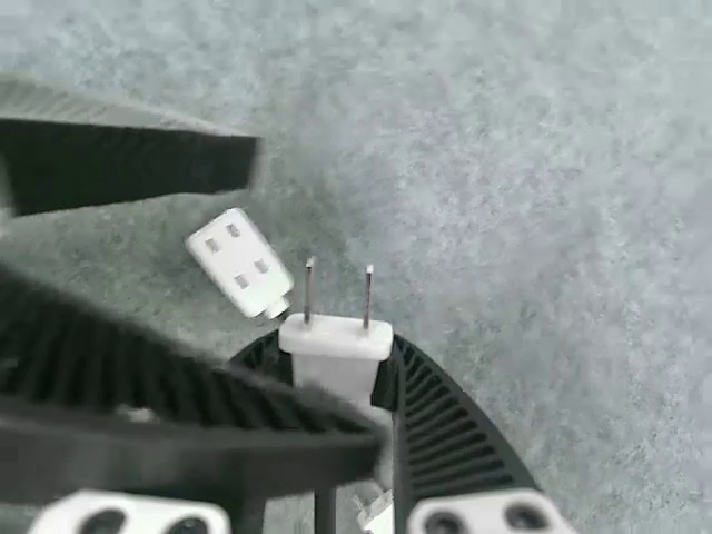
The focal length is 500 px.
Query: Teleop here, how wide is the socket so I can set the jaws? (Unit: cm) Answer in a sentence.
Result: The real width of the socket is roughly 3.4 centimetres.
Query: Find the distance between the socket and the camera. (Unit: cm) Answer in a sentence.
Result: In camera coordinates, the socket has a depth of 25.2 centimetres.
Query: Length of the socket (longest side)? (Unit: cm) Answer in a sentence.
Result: The length of the socket is about 6.0 centimetres.
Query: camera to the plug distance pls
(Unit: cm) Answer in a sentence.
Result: From the viewpoint of this photo, the plug is 12.8 centimetres away.
